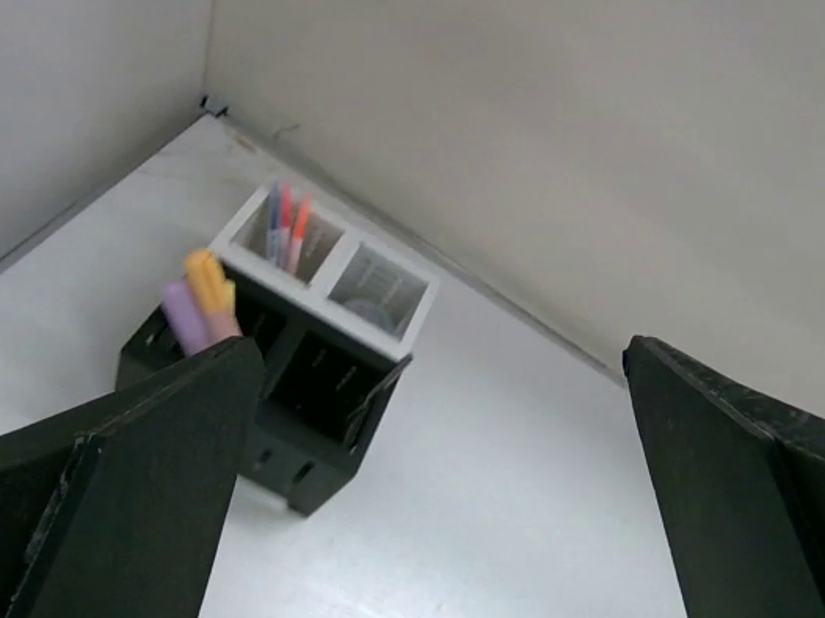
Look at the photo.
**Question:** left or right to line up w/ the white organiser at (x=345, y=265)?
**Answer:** left

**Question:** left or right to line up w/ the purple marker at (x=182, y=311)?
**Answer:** left

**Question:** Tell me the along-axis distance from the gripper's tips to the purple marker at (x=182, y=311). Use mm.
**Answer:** about 182 millimetres

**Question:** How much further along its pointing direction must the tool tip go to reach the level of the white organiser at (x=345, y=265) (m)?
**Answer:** about 0.277 metres

